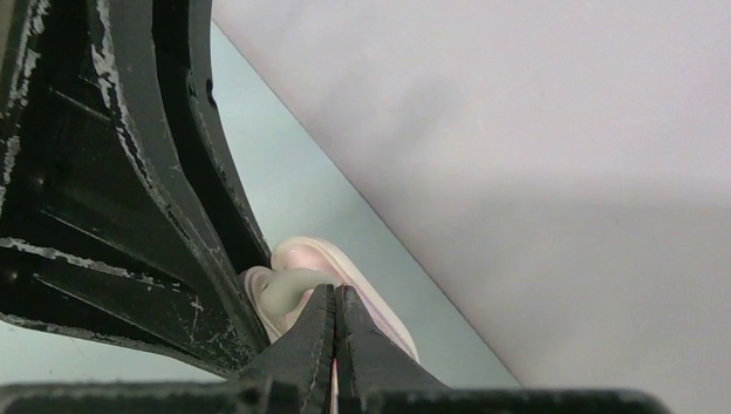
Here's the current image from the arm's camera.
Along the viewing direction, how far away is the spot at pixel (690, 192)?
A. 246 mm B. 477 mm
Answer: B
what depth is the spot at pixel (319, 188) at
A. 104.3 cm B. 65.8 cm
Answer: B
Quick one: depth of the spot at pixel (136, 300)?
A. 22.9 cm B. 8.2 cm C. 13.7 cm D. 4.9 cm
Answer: C
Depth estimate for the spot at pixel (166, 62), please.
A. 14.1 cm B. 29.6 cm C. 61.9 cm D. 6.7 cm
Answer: A
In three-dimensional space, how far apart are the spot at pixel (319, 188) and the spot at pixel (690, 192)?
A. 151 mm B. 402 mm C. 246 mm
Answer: B
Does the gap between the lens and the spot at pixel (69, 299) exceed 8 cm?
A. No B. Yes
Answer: B
